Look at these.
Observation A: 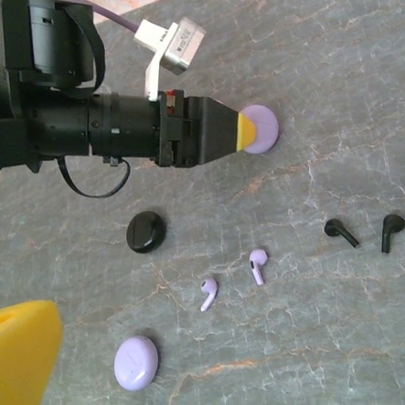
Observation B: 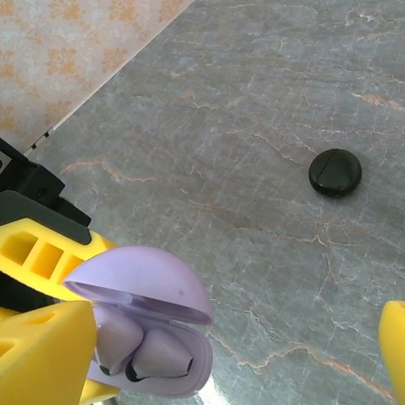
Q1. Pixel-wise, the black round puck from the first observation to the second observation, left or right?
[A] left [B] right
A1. [B] right

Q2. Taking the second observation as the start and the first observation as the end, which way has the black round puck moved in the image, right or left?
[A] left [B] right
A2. [A] left

